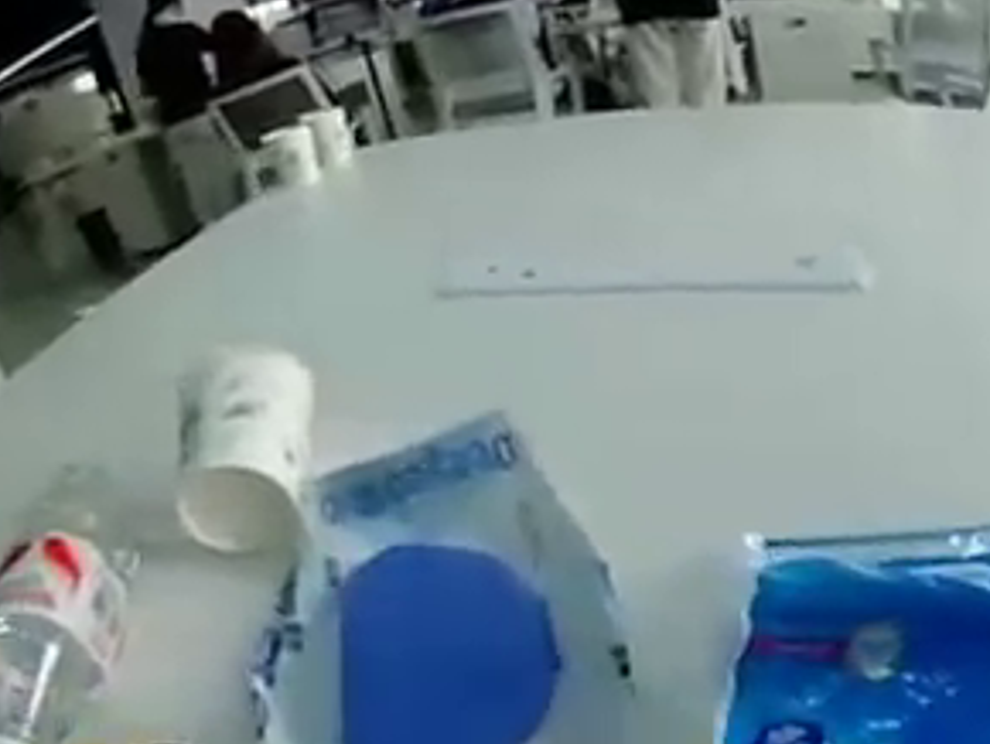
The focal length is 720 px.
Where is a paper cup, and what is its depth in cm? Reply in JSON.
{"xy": [247, 401], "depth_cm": 32.6}
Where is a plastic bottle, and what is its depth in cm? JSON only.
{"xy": [59, 598], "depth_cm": 25.9}
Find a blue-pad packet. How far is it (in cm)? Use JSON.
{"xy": [930, 667], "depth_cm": 16.6}
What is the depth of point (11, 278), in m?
4.464
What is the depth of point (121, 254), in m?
4.441
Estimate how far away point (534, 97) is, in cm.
258.3
